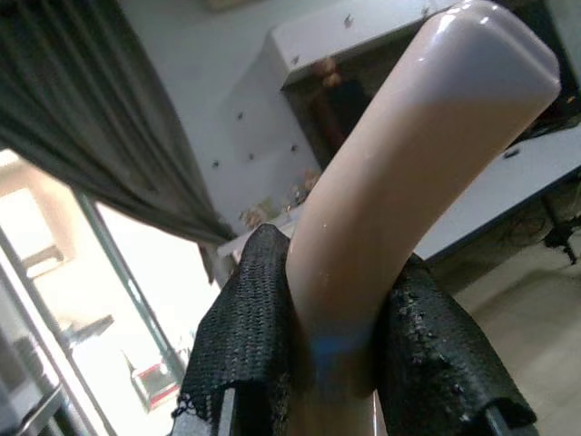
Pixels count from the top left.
<question>So how far away from us is the spot at (409,247) in this picture?</question>
<answer>Roughly 6.6 cm.</answer>
<question>Check: the spot at (413,55) nearer than 10 cm to camera? Reply YES or NO.</question>
<answer>YES</answer>
<question>How far away from the viewer does the spot at (397,251) sit?</question>
<answer>Maybe 6.4 cm.</answer>
<question>Tell me the distance from the viewpoint to the spot at (472,94).</question>
<answer>Somewhere near 5.9 cm.</answer>
<question>In this picture, how far from the camera is the spot at (443,54)?</question>
<answer>That's 6.0 cm.</answer>
<question>What's the depth of the spot at (276,303) in this frame?</question>
<answer>That's 6.0 cm.</answer>
<question>Estimate how far from the lens the spot at (208,352) is.</question>
<answer>Looks like 5.6 cm.</answer>
